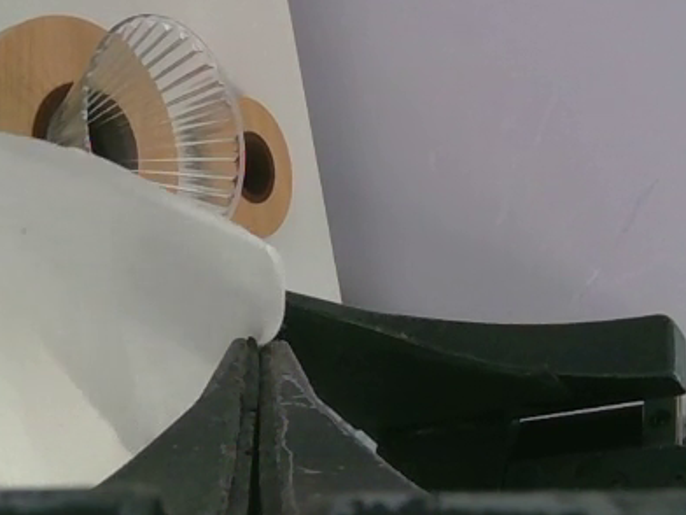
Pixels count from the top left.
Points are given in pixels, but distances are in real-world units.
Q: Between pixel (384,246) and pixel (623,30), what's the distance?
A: Around 312 millimeters
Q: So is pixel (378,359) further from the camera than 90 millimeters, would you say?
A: Yes
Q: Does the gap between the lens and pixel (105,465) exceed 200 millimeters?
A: Yes
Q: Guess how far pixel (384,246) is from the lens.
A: Around 835 millimeters
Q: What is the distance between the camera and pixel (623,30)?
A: Around 683 millimeters
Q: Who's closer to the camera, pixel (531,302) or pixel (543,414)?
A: Pixel (543,414)
